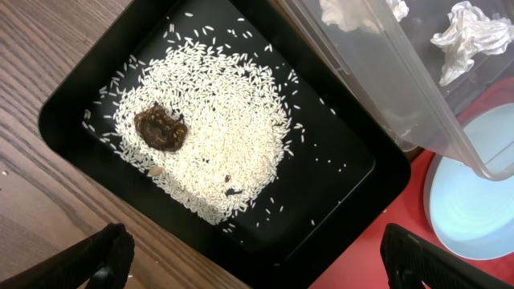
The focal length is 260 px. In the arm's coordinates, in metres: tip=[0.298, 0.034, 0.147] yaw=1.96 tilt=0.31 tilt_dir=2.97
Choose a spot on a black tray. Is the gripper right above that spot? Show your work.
Black tray: pixel (287, 250)
Spot straight below the gripper: (229, 149)
Offset right in the picture ≈ 0.064 m
Offset up in the picture ≈ -0.116 m
Picture right, in the arm's axes = (cos(yaw), sin(yaw)) = (cos(1.96), sin(1.96)) = (-0.379, 0.925)
Picture up, in the arm's axes = (-sin(yaw), cos(yaw)) = (-0.925, -0.379)
Move = offset right × picture right + offset up × picture up = 0.064 × (-0.379, 0.925) + (-0.116) × (-0.925, -0.379) = (0.083, 0.103) m
Goal = tip + move = (0.298, 0.034) + (0.083, 0.103) = (0.381, 0.137) m
Length of the move = √(0.083² + 0.103²) = 0.132 m
Lined up (within 0.02 m)? 0.132 ≥ 0.02, so no
